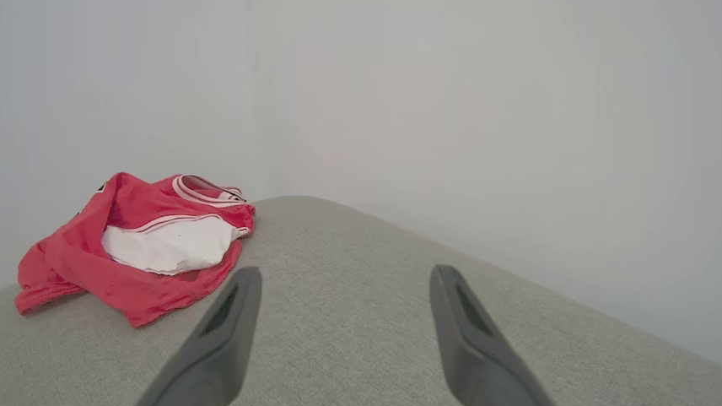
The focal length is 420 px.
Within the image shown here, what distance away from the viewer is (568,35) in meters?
0.47

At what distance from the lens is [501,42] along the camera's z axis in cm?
52.0

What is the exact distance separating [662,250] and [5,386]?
63.7 cm

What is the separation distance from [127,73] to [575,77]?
31.11 inches

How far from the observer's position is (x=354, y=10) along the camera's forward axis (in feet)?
2.19

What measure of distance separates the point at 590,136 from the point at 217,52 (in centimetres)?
76.6

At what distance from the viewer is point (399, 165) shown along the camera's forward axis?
0.69m

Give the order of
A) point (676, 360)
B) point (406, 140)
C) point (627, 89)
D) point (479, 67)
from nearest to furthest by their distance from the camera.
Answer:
point (676, 360), point (627, 89), point (479, 67), point (406, 140)

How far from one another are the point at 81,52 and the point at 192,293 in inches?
25.22

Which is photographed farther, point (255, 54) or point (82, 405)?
point (255, 54)

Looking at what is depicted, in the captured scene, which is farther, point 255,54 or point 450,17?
point 255,54

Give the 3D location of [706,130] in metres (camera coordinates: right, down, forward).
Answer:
(0.334, -0.070, 0.418)

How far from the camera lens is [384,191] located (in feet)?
2.42

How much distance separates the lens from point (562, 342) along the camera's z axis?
13.75 inches

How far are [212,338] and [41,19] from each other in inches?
34.78

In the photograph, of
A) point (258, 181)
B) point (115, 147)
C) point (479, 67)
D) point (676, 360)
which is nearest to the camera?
point (676, 360)

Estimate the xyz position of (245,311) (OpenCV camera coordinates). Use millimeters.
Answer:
(-26, 24, 93)

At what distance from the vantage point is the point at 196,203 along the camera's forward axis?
52.1 centimetres

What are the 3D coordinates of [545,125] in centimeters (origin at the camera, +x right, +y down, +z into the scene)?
(22.0, -9.3, 51.6)

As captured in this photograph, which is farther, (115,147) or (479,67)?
(115,147)

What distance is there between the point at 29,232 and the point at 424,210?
0.76 m

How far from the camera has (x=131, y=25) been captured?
790 millimetres

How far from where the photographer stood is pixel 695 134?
0.42m
